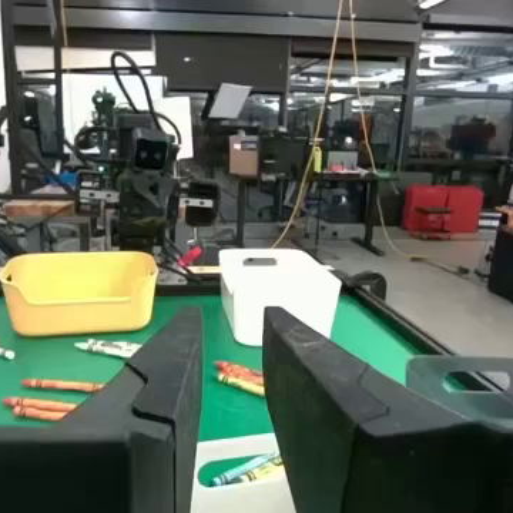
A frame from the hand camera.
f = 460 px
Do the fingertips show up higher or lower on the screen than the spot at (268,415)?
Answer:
The fingertips are higher in the image.
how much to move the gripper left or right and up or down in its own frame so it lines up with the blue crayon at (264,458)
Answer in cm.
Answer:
Shift 4.4 cm right and 23.1 cm down.
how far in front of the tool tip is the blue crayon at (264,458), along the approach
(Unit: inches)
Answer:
7.7 in along the approach axis.
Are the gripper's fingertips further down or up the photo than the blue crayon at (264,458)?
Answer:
In the photo, the gripper's fingertips appear further up.
